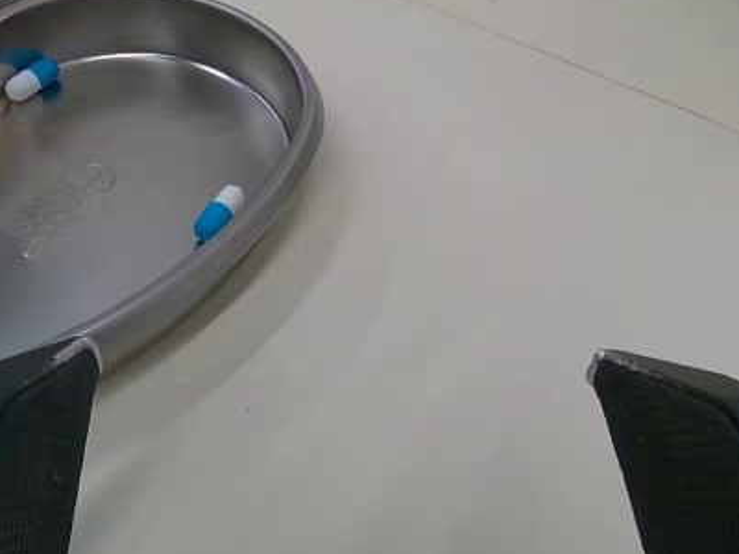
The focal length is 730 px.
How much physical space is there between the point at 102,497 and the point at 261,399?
0.040 meters

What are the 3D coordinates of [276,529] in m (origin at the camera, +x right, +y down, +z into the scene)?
(-0.018, 0.049, 0.137)

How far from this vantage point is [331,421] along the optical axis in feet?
0.514

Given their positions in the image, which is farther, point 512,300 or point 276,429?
point 512,300

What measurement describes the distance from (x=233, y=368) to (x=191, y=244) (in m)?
0.041

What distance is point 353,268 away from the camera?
0.192 metres

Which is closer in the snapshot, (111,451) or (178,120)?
(111,451)

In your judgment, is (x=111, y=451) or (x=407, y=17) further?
(x=407, y=17)

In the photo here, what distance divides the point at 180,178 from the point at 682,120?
18.1cm

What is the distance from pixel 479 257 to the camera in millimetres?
202

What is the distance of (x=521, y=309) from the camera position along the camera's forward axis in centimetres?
19.0

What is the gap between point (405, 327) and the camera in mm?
180

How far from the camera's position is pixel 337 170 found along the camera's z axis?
218 millimetres

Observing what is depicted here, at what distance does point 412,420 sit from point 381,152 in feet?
0.321

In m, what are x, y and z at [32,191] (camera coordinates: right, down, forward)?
(-0.094, -0.024, 0.192)

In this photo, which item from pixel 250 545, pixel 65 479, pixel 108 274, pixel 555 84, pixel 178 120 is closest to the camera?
pixel 65 479

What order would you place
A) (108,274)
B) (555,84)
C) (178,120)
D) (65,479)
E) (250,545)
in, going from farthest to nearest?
(555,84) → (178,120) → (108,274) → (250,545) → (65,479)

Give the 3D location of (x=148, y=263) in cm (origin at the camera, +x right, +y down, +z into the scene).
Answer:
(-5.7, -0.4, 18.0)

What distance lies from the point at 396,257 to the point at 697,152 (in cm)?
12.6

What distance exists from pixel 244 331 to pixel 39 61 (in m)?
0.124

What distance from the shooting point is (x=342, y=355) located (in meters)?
0.170

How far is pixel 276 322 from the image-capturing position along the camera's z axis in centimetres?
17.4

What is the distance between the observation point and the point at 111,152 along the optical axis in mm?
208
